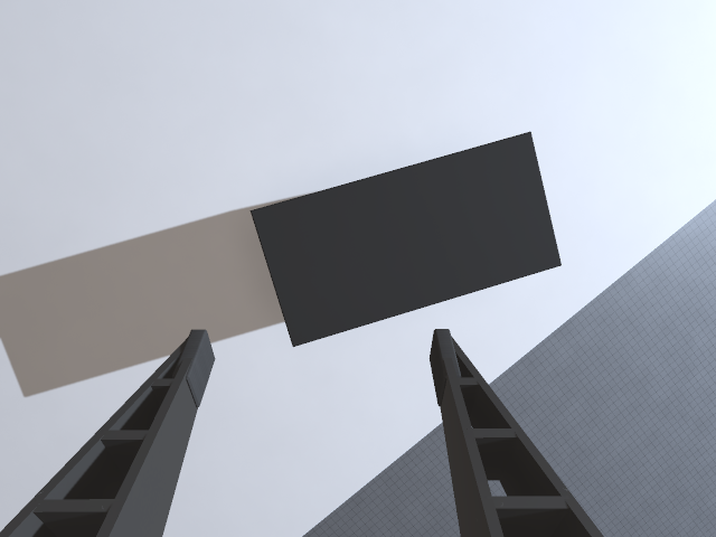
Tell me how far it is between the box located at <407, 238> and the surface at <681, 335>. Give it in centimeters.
116.6 centimeters
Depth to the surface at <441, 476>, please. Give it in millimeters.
1067 millimeters
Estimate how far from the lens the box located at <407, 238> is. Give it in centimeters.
25.9 centimeters
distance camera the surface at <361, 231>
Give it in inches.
10.1 inches
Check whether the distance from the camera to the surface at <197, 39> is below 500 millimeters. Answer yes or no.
yes
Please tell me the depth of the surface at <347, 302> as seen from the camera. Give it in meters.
0.260 meters
